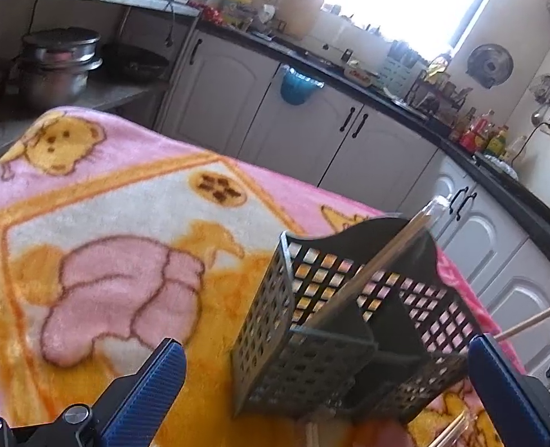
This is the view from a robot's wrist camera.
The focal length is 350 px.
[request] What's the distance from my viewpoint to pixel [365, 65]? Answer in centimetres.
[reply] 182.9 centimetres
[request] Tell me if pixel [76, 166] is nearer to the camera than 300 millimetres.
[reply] no
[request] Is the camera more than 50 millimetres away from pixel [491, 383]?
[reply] yes
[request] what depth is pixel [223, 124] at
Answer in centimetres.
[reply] 155.3 centimetres
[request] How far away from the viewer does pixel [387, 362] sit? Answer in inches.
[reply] 8.3 inches
